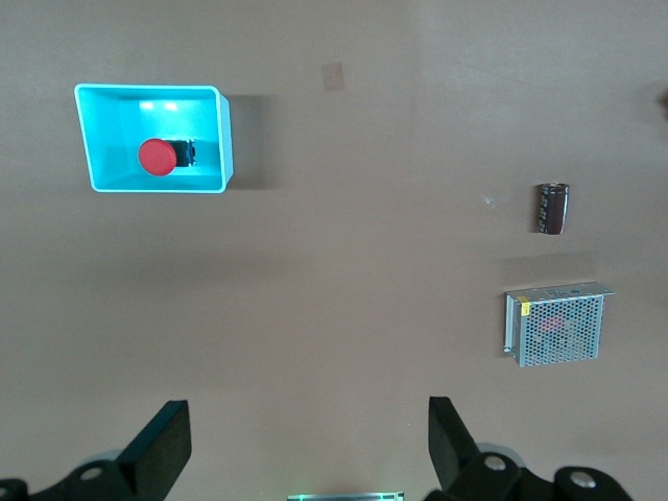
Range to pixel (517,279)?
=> 553 mm
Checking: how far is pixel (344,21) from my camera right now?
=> 447 mm
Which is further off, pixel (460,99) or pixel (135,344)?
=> Pixel (135,344)
